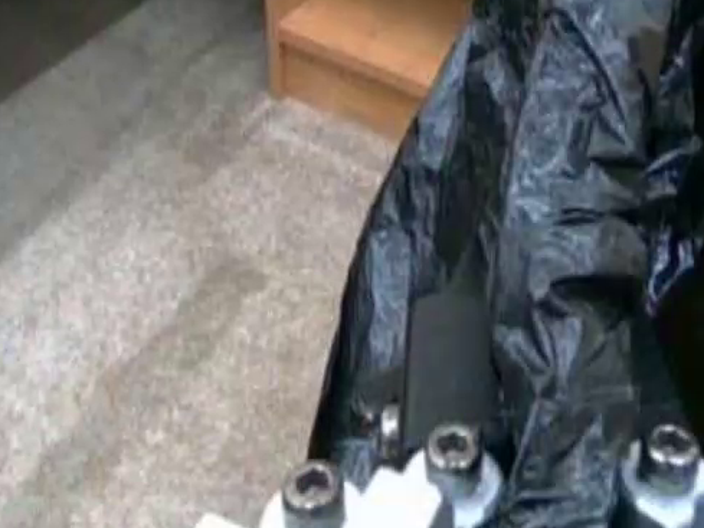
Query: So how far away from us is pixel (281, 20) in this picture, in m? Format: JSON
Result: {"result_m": 0.775}
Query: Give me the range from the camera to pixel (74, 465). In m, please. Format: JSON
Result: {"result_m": 0.515}
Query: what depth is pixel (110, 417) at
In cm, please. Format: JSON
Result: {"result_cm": 53.9}
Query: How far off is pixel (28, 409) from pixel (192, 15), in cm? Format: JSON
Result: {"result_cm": 48.4}
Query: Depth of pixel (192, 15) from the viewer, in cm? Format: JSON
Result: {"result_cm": 91.2}
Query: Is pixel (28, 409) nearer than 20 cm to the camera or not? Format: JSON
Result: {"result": false}
